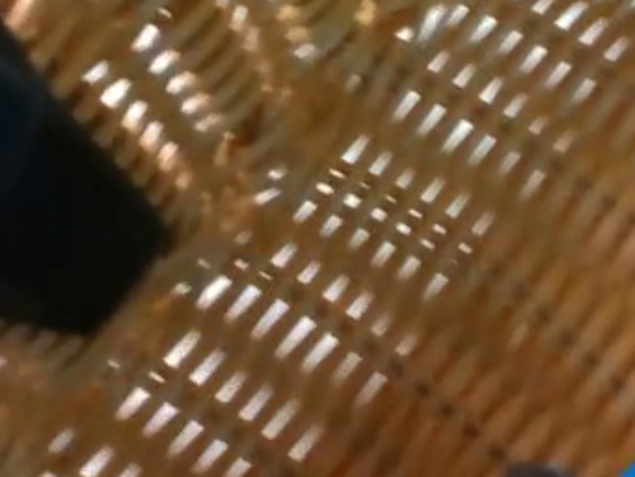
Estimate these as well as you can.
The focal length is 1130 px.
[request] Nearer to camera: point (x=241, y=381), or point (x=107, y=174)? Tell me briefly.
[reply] Point (x=107, y=174), it seems.
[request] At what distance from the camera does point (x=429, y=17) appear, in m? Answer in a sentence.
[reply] It's 0.256 m away.
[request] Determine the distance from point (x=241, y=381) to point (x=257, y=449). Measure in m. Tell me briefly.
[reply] Roughly 0.015 m in a straight line.
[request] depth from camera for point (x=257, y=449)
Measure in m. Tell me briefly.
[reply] About 0.232 m from the camera.
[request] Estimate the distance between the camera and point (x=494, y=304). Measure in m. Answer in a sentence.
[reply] That's 0.237 m.
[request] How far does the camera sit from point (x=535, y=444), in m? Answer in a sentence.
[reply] The camera is 0.226 m from point (x=535, y=444).
